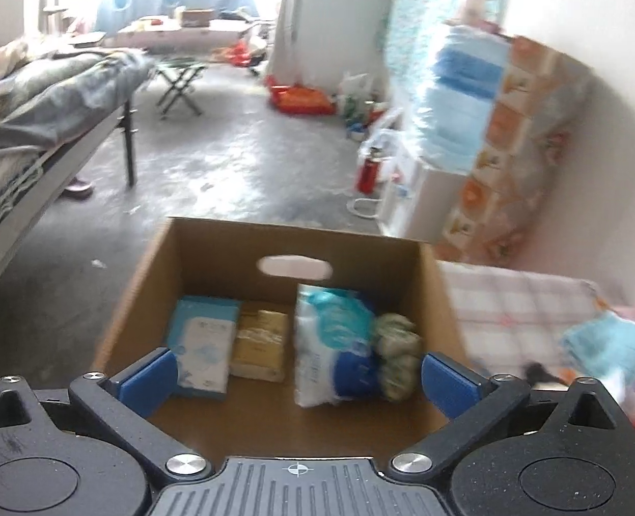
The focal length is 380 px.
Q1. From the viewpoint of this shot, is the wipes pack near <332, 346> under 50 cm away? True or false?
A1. True

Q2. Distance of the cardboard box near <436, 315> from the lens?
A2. Depth: 33.4 cm.

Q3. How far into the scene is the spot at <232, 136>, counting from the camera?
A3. I'd estimate 176.0 cm.

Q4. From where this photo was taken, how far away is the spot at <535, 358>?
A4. 42.9 cm or so.

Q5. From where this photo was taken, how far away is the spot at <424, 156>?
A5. About 100.9 cm from the camera.

